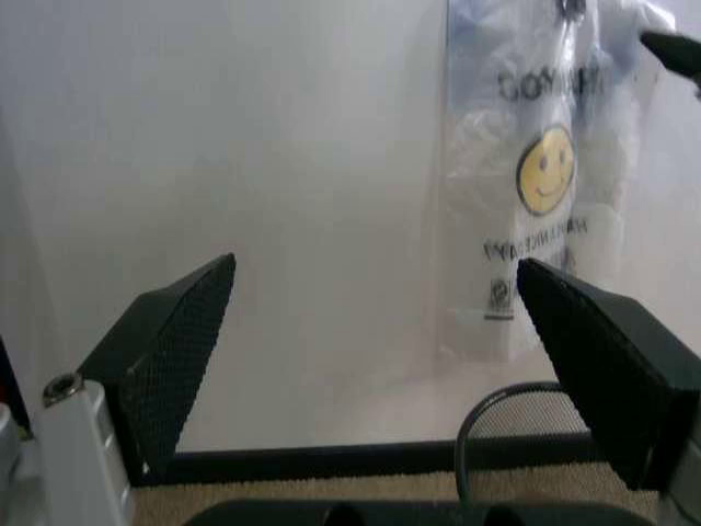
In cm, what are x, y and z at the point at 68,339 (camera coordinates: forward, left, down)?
(53.7, 42.5, 8.3)

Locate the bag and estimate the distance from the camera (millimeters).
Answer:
(538, 196), 436 millimeters

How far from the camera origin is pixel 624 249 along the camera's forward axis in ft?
1.713

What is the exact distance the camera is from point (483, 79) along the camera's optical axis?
43.8 centimetres

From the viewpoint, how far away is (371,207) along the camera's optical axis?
1.614 feet

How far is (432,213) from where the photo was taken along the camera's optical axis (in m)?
0.497

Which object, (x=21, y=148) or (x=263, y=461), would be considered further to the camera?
(x=263, y=461)

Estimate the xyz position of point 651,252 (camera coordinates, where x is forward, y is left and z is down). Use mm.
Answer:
(525, -455, -15)

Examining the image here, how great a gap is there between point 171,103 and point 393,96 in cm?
28.3

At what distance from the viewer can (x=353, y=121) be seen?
460 mm

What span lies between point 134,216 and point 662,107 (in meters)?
0.720

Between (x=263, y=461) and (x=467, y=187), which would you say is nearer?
(x=467, y=187)

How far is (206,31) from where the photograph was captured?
1.398 ft

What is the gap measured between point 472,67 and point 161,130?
1.311 feet

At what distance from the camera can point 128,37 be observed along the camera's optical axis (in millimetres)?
426

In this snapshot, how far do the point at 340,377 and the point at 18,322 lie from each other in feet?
1.604

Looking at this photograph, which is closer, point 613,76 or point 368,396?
point 613,76

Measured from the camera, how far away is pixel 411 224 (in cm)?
50.0
